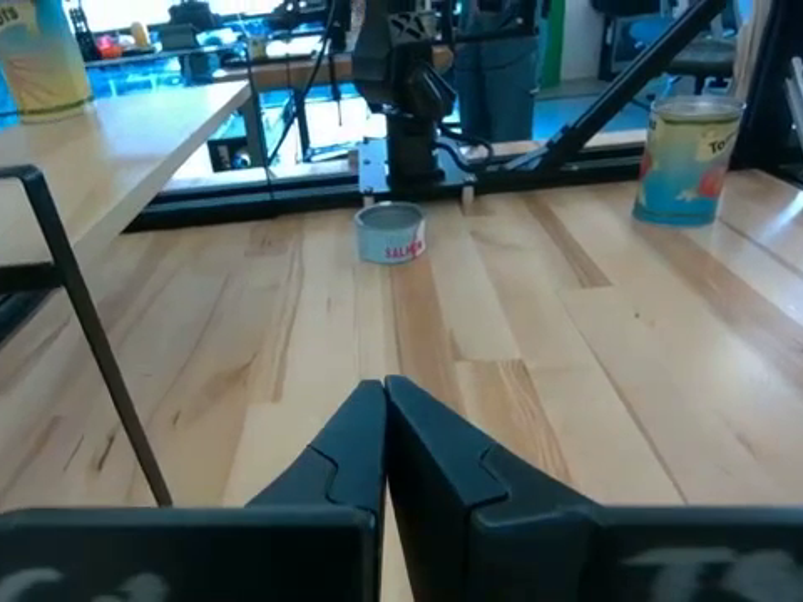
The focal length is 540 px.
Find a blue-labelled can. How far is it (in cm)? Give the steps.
Position in the image: (695, 124)
Endpoints: (675, 225), (700, 95)
Size in the image = √((700 − 675)² + (225 − 95)²) = 132 px
Physical size ≈ 10.8 cm
Distance = focal length × physical size / size in the image = 540 × 10.8 / 132 = 44.2 cm
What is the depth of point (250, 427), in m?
0.32
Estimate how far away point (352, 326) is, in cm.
40.0
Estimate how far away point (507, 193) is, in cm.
58.8
